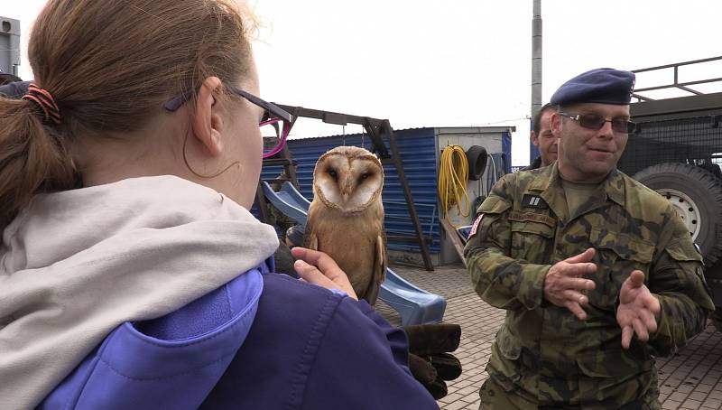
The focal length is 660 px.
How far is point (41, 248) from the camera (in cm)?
127.7
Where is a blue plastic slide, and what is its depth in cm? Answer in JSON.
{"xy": [392, 284], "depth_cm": 494.5}
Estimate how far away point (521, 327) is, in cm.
211.5
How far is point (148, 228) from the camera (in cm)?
127.4
